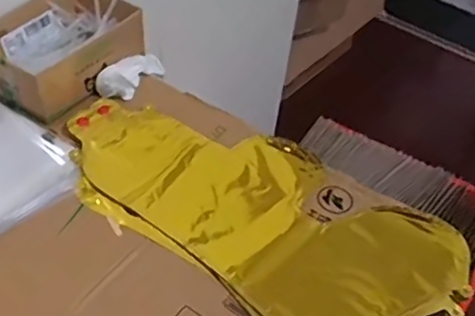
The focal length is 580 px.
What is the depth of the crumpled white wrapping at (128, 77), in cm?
73.7
